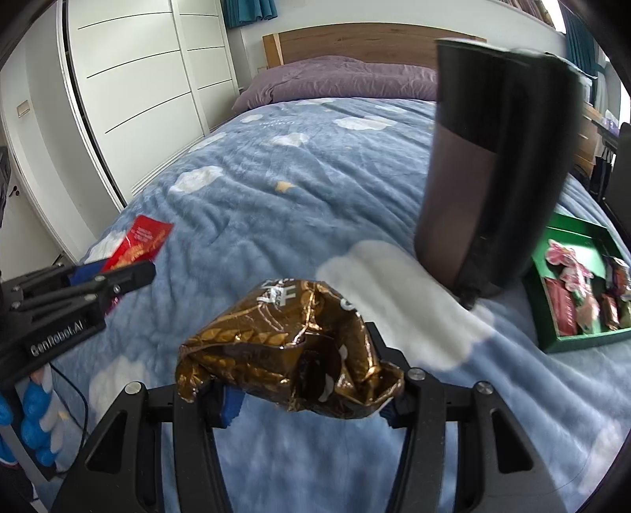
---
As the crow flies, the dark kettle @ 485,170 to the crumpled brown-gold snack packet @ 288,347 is 17.2 cm.
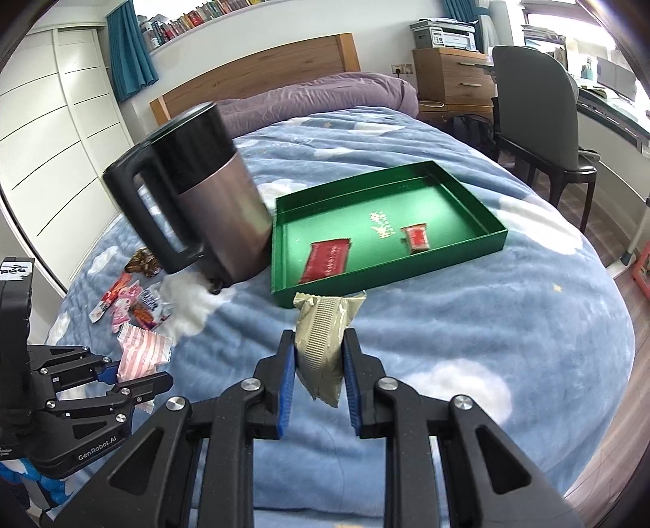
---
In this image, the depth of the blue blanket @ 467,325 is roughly 20.8 cm.
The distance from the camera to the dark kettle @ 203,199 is 25.8 cm.
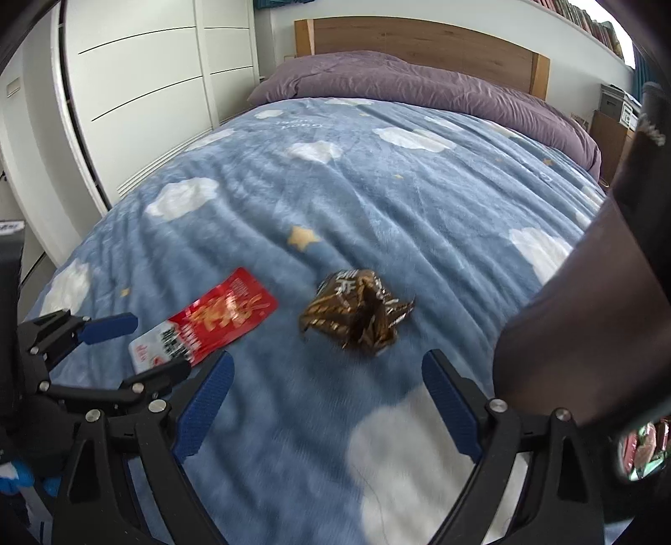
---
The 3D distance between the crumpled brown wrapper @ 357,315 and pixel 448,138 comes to 55.3 cm.
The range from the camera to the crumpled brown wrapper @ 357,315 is 15.7 cm.
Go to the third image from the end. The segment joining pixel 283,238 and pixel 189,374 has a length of 24.4 cm.
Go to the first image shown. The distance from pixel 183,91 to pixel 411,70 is 121.1 cm.
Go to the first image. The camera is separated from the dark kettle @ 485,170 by 12.9 cm.
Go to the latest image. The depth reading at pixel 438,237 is 25.6 cm.
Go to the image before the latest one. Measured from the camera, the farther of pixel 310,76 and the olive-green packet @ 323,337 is pixel 310,76.
